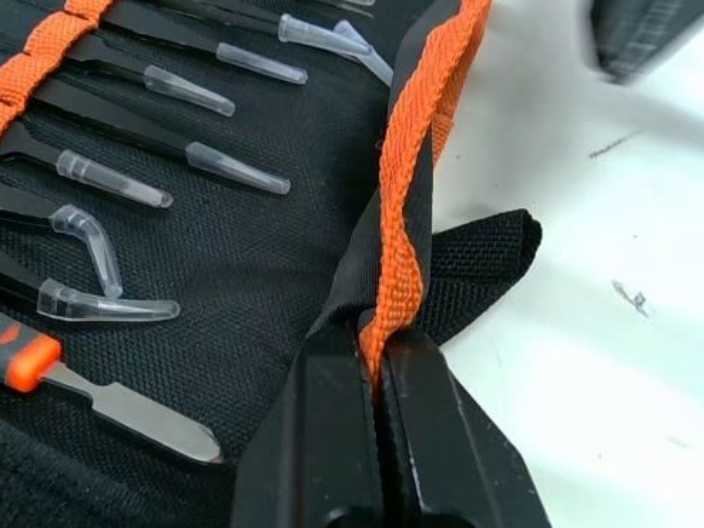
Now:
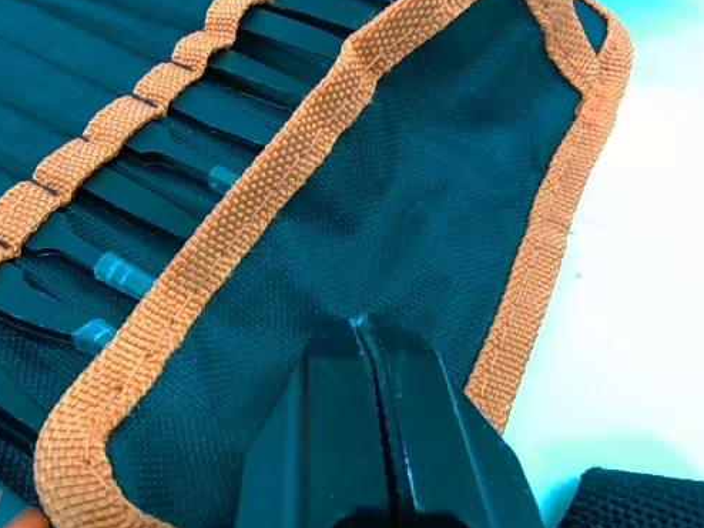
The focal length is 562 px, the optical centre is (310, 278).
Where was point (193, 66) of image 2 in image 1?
out of view
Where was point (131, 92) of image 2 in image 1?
[63, 8]
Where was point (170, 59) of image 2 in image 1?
out of view
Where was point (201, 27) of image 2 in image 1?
out of view
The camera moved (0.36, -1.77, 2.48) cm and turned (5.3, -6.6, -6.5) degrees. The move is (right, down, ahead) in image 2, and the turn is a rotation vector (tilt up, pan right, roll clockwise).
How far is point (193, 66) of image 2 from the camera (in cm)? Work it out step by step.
Match in image 1: out of view, so can't triangulate
Depth by eye ≈ 13.1 cm
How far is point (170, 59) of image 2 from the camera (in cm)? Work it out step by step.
Match in image 1: out of view, so can't triangulate
Depth by eye ≈ 13.3 cm
